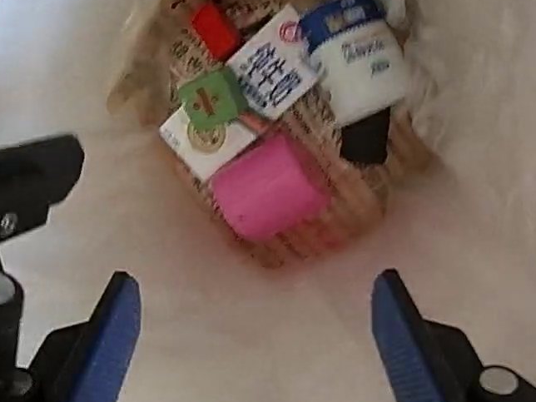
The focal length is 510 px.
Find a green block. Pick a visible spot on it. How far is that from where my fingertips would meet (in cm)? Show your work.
Where the fingertips would meet: at (256, 301), depth ≈ 12.9 cm
Green block: at (215, 101), depth ≈ 31.7 cm
Forward = object depth - fingertip depth = 31.7 - 12.9 = 18.8 cm
Right of the fingertips ≈ -2.4 cm
Down from the fingertips ≈ -7.3 cm
Straight-line distance = sqrt(forward^2 + right^2 + down^2) = sqrt(18.8^2 + (-2.4)^2 + (-7.3)^2) = 20.3 cm
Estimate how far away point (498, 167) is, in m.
0.163
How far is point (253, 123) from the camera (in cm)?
31.7
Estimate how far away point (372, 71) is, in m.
0.261
